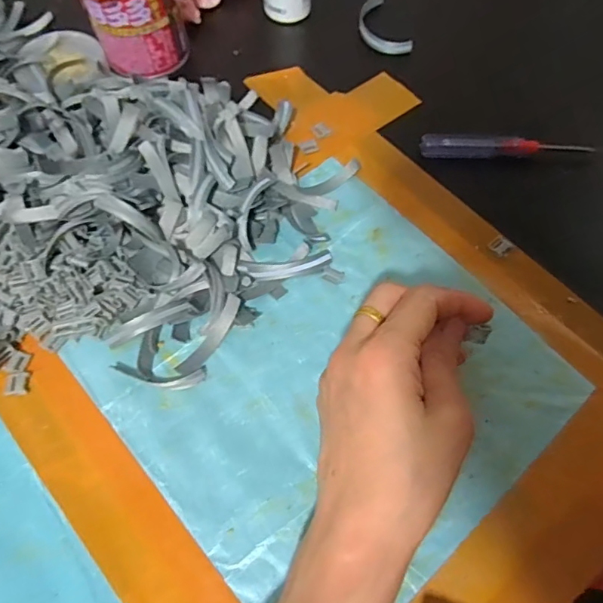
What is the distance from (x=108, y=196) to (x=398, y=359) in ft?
0.640

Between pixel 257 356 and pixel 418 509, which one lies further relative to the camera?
pixel 257 356

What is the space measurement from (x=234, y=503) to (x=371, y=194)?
0.708 feet

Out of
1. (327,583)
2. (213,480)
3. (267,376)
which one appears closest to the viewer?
(327,583)

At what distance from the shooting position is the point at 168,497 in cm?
26.3

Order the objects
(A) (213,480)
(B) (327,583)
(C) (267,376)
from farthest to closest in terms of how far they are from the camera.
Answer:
(C) (267,376), (A) (213,480), (B) (327,583)

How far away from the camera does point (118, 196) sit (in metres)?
0.304

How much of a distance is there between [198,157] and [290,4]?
17.8 cm

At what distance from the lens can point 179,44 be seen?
40.1cm

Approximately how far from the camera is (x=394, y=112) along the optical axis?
1.288 feet

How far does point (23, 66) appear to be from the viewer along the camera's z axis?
1.287 feet

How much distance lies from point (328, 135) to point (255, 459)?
236mm

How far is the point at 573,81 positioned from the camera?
586 millimetres

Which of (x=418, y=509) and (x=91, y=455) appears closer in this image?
(x=418, y=509)

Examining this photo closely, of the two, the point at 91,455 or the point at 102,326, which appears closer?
the point at 91,455

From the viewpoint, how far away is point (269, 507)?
0.258 meters

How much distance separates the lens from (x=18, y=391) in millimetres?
290

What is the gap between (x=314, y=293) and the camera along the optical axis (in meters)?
0.316

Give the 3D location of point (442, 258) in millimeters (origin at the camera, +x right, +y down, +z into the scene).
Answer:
(92, -27, 325)

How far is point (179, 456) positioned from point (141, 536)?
4.2 cm

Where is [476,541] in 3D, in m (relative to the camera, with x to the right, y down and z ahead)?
(0.090, 0.123, 0.250)

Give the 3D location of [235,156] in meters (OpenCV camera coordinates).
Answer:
(-0.042, -0.094, 0.339)

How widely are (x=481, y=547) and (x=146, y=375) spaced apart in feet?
0.663
